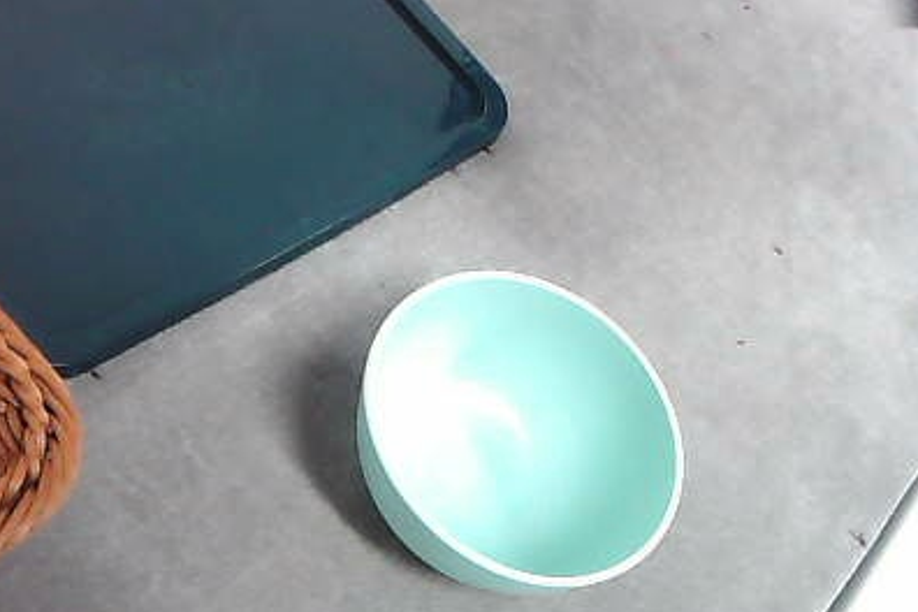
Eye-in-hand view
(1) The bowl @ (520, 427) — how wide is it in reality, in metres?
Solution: 0.121 m.
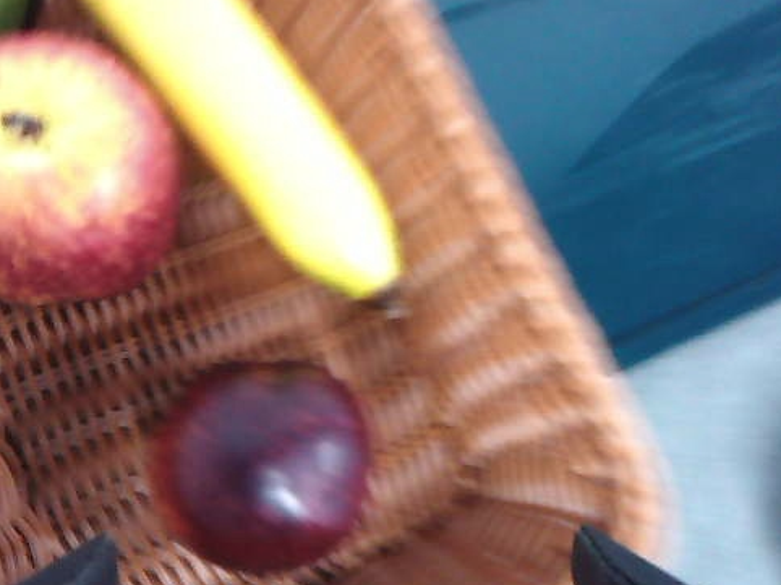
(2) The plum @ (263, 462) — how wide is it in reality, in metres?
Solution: 0.056 m.
